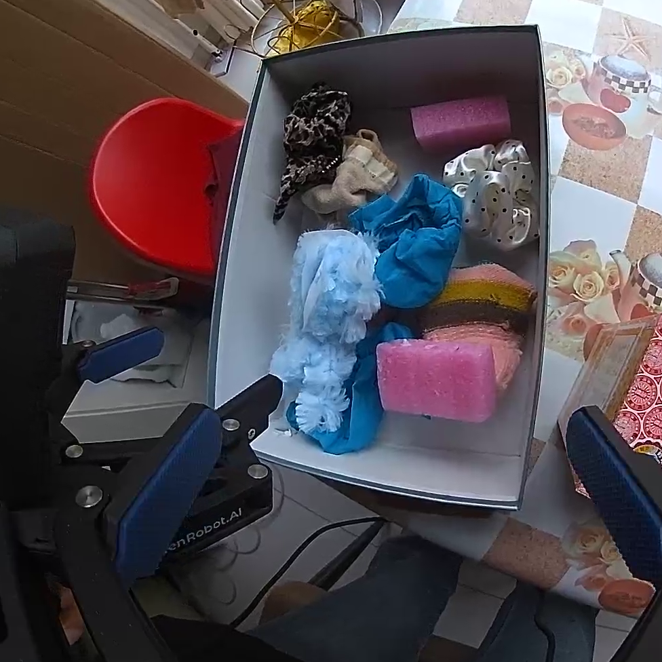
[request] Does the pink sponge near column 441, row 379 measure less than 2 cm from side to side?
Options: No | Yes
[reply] No
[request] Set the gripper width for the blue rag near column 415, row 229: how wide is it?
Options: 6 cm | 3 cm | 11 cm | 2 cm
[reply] 6 cm
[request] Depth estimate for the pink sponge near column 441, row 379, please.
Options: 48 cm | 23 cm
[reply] 23 cm
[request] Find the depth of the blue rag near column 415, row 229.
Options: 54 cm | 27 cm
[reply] 27 cm
